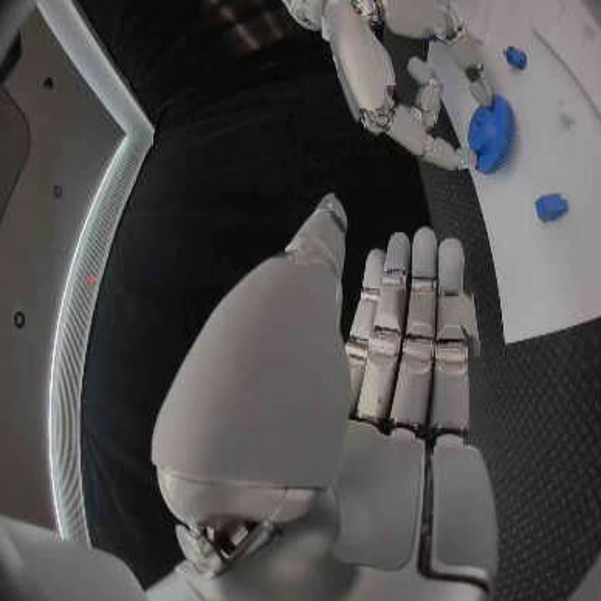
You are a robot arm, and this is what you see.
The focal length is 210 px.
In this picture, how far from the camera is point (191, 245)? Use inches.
34.7 inches.
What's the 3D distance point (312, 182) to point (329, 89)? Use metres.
0.653 metres.
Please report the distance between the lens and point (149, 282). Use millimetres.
893 millimetres.
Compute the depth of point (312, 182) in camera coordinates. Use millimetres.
803 millimetres.
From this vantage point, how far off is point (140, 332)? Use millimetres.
825 millimetres.
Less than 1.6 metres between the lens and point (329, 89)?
Yep.
